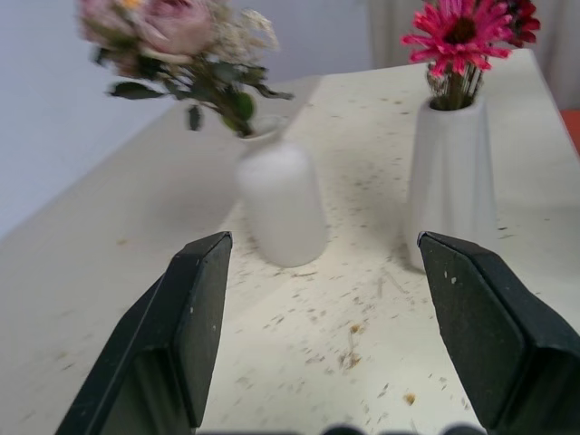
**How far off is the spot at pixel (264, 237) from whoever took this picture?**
approximately 33.2 cm

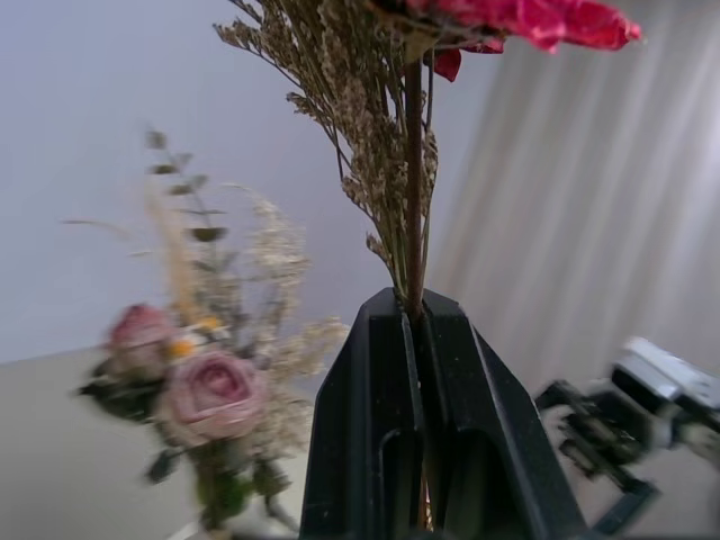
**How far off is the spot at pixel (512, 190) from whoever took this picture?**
approximately 136.6 cm

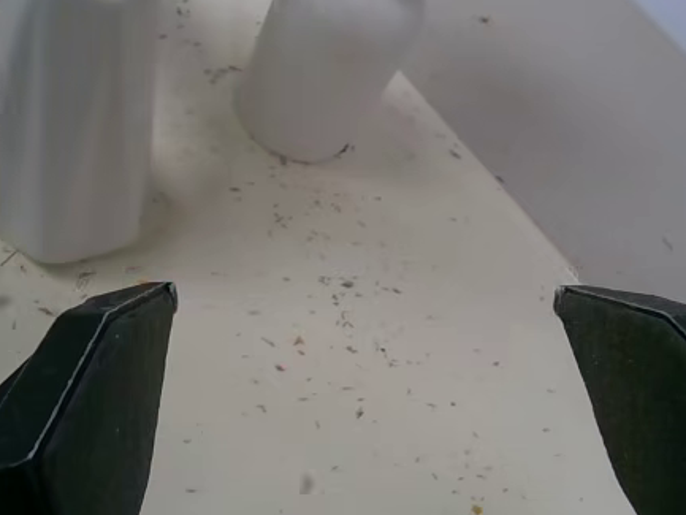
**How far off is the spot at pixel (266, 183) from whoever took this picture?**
approximately 36.2 cm

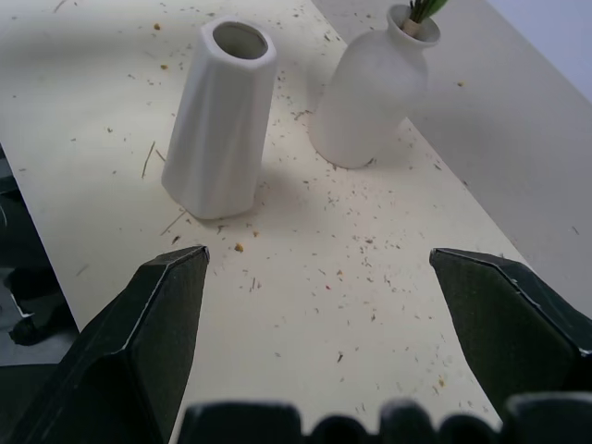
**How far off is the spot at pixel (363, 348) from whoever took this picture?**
approximately 29.0 cm

